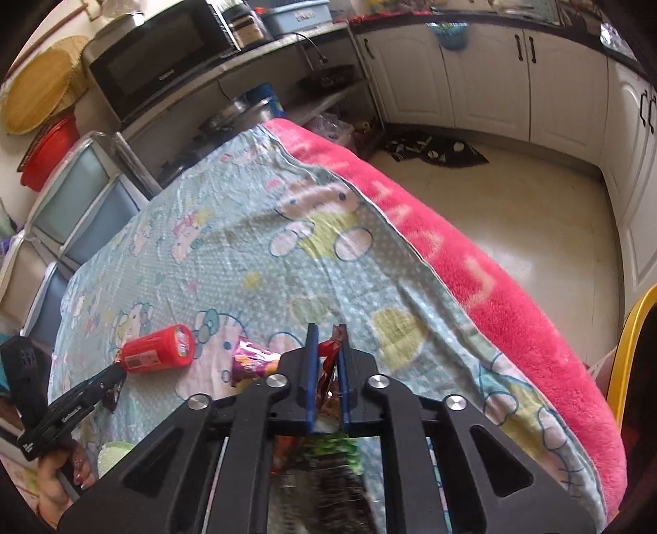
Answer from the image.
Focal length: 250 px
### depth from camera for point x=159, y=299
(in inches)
roughly 9.5 in

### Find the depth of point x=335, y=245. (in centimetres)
roughly 19.0 cm

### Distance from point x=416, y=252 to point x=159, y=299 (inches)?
roughly 10.5 in

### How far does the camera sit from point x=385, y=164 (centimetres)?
roughly 119.4 cm

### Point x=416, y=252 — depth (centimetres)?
roughly 15.5 cm

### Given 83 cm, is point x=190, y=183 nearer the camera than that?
yep

